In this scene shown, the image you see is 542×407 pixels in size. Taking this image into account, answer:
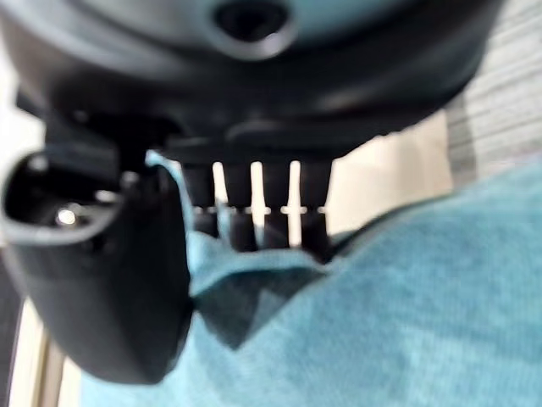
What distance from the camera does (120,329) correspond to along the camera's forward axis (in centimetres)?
6.7

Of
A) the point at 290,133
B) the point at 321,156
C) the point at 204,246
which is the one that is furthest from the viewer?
the point at 204,246

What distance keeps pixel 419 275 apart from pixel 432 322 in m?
0.013

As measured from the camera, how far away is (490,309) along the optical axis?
0.068 metres

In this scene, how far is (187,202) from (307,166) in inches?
2.34

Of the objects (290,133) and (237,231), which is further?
(237,231)

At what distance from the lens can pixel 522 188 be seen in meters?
0.081

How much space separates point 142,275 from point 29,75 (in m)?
0.047

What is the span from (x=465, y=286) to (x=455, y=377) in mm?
24

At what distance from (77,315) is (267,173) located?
0.084m

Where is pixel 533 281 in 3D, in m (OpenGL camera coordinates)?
(0.070, -0.018, -0.067)

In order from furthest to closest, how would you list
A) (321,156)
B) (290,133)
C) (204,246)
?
(204,246) → (321,156) → (290,133)

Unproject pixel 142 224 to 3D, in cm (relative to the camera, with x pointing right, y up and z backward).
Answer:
(-3.1, -0.3, -6.3)

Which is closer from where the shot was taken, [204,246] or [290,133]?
[290,133]

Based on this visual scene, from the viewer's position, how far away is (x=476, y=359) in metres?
0.066

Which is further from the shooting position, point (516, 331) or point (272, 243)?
point (272, 243)

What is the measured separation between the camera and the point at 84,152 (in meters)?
0.057

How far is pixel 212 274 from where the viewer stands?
0.319 feet

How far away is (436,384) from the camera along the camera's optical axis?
0.226ft

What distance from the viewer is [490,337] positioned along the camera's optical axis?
0.066m

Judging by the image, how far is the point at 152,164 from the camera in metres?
0.068

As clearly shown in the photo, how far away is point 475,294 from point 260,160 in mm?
74

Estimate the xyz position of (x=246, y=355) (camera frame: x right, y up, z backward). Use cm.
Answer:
(-0.8, -5.0, -9.1)
